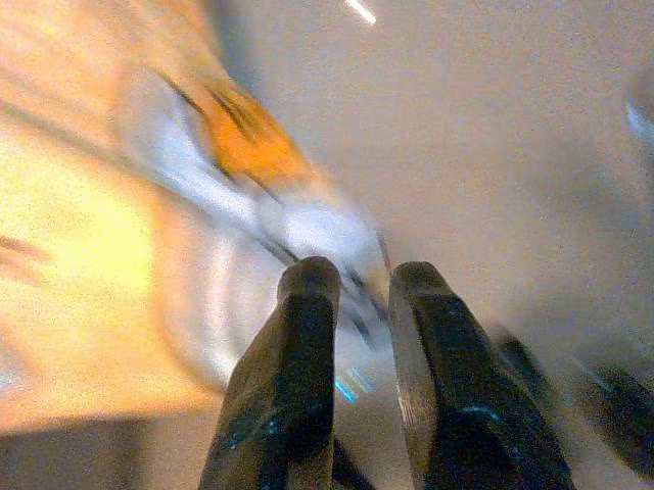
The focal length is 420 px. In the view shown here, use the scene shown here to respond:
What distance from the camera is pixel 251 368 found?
68mm

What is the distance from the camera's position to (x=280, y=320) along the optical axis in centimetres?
7.3

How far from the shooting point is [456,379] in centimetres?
6.2

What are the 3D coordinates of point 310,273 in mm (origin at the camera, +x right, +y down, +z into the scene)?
(-4, 5, 89)

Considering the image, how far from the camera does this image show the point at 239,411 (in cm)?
6.2

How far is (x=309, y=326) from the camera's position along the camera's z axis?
2.74 inches

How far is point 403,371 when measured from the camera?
8.2cm

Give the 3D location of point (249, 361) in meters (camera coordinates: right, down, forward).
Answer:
(-0.013, 0.019, 0.070)

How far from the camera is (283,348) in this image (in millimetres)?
66

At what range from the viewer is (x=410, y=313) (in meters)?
0.077

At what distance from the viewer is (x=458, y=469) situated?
63 millimetres

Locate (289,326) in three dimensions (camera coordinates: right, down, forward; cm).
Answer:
(-0.7, 1.3, 7.0)
